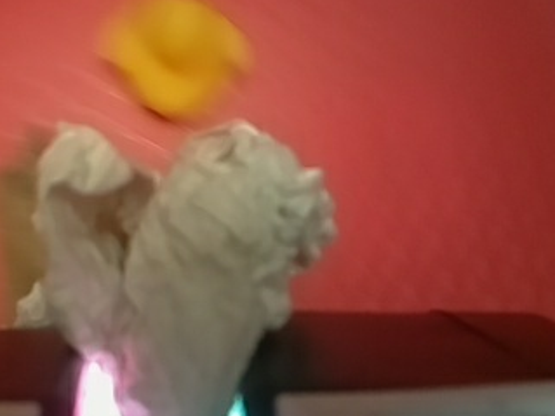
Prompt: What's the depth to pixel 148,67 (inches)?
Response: Maybe 5.6 in.

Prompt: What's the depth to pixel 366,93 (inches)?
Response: Maybe 6.7 in.

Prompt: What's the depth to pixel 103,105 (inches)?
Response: Maybe 5.9 in.

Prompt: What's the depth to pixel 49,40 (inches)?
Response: Maybe 5.7 in.

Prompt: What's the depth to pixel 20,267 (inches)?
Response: Maybe 5.6 in.

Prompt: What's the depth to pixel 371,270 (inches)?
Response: Maybe 6.8 in.

